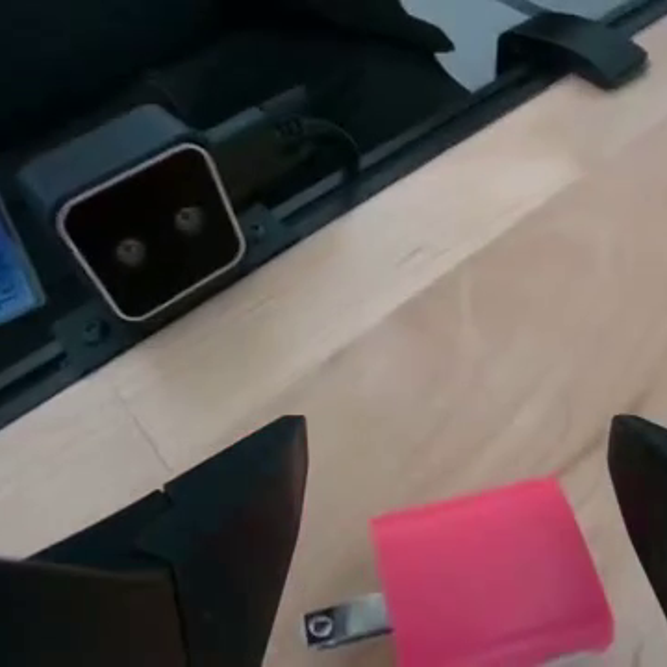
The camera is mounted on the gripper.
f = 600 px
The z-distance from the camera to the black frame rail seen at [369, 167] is 8.9 inches.
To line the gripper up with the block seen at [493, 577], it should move 0.2 inches right and 0.9 inches down.
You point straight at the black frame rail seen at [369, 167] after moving 0.9 inches left and 1.4 inches up.
